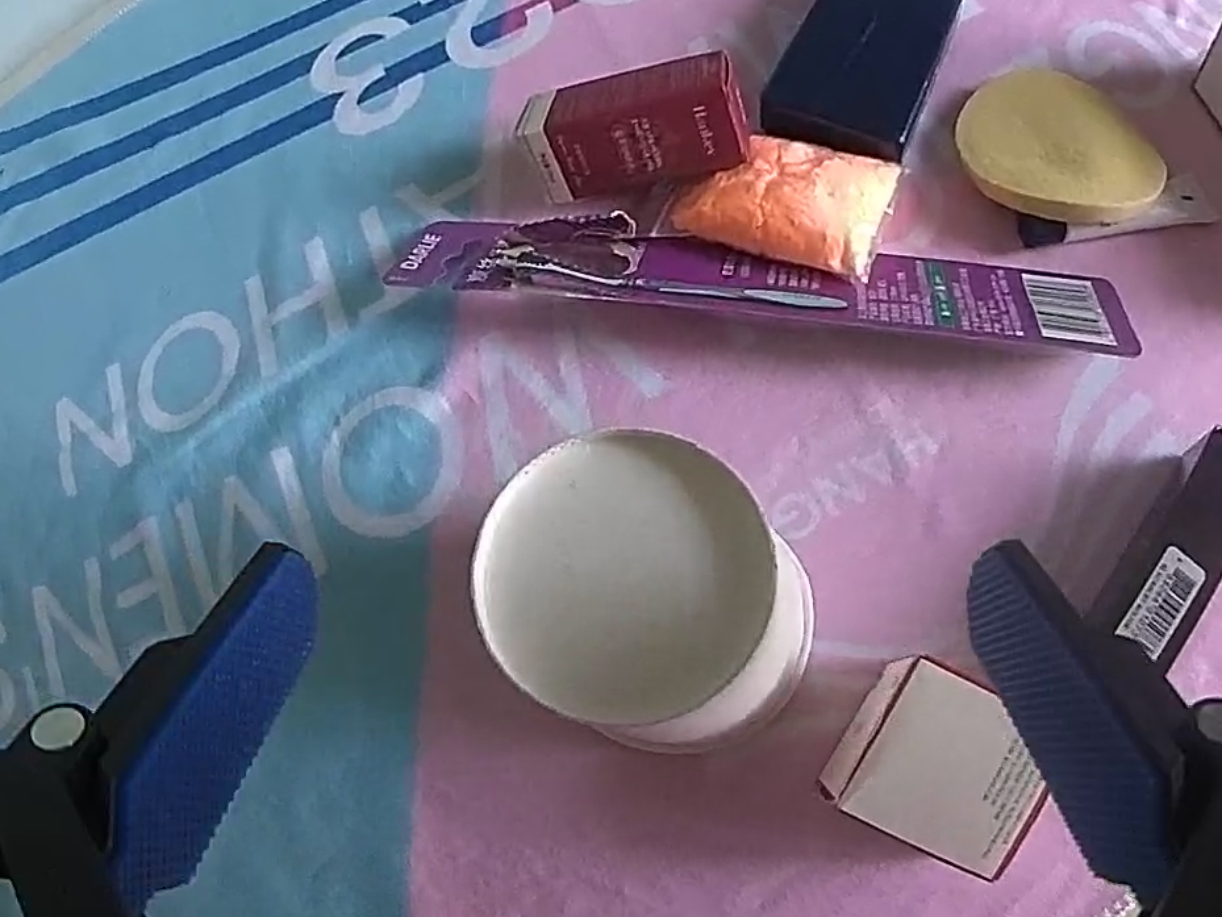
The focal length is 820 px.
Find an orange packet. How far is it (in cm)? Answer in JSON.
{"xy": [793, 204], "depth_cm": 23.0}
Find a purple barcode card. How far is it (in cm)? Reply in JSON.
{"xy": [772, 290], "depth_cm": 22.9}
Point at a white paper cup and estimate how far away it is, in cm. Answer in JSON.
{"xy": [641, 586], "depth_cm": 13.1}
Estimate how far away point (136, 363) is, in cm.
26.9
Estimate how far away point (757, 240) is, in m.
0.235
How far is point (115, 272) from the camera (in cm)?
29.2
